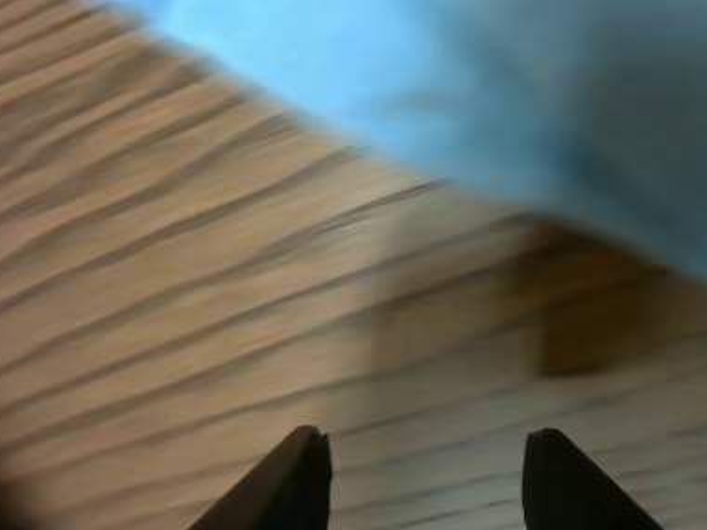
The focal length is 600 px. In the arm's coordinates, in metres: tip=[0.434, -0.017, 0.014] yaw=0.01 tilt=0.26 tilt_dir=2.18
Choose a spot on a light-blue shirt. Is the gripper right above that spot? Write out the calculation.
Light-blue shirt: at (669, 113)
Spot straight below the gripper: (440, 397)
Error right in the image ≈ 0.038 m
Error up in the image ≈ 0.054 m
Image right, in the arm's axes = (cos(yaw), sin(yaw)) = (cos(0.01), sin(0.01)) = (1.000, 0.010)
Image up, in the arm's axes = (-sin(yaw), cos(yaw)) = (-0.010, 1.000)
Move = error right · image right + error up · image up = 0.038 · (1.000, 0.010) + 0.054 · (-0.010, 1.000) = (0.037, 0.054) m
Target = tip + move = (0.434, -0.017) + (0.037, 0.054) = (0.471, 0.037) m
Distance to move = √(0.037² + 0.054²) = 0.065 m
Lined up (within 0.02 m)? 0.065 ≥ 0.02, so no
